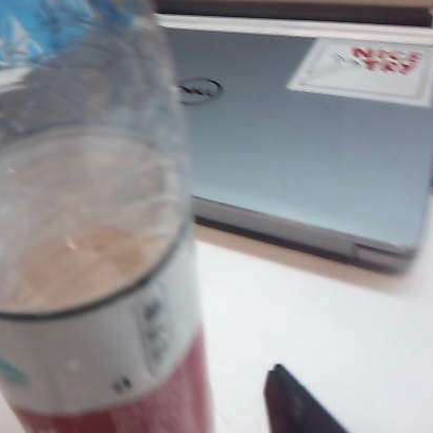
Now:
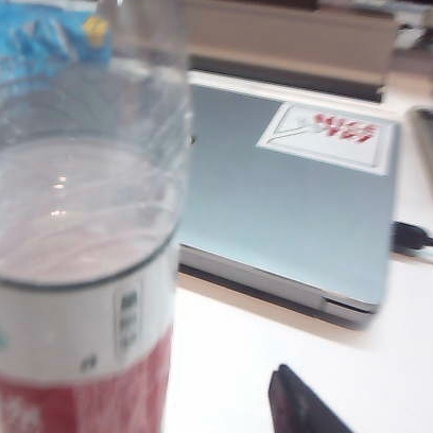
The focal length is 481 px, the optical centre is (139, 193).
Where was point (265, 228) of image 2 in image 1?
[294, 177]
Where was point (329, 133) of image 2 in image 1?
[367, 67]
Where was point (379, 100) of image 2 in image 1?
[429, 24]
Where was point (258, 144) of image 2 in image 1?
[290, 88]
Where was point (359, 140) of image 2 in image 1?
[401, 71]
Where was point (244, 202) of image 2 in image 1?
[272, 151]
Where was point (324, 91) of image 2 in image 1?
[365, 21]
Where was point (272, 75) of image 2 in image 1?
[308, 11]
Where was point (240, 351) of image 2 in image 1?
[270, 304]
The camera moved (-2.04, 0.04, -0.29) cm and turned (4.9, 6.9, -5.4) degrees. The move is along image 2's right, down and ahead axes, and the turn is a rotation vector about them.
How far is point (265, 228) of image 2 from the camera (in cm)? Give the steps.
In image 1: (294, 177)
Lens distortion: small
Corrected for the turn = (294, 177) rotated by (-4.9, -6.9, 5.4) degrees = (231, 230)
Parallax in x = 231 - 265 = -34 px
Pixels from centre = 231 - 139 = 92 px
Depth = (focal length × move right - pixels from centre × move ahead) / parallax = (481 × (-2.04) - 92 × (-0.29)) / (-34) = (-981.24 - (-26.68)) / (-34) = -954.56 / (-34) = 28.1 cm
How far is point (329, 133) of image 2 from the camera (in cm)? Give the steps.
In image 1: (367, 67)
Lens distortion: small
Corrected for the turn = (367, 67) rotated by (-4.9, -6.9, 5.4) degrees = (305, 133)
Parallax in x = 305 - 329 = -24 px
Pixels from centre = 305 - 139 = 166 px
Depth = (focal length × move right - pixels from centre × move ahead) / parallax = (481 × (-2.04) - 166 × (-0.29)) / (-24) = (-981.24 - (-48.14)) / (-24) = -933.1 / (-24) = 38.9 cm
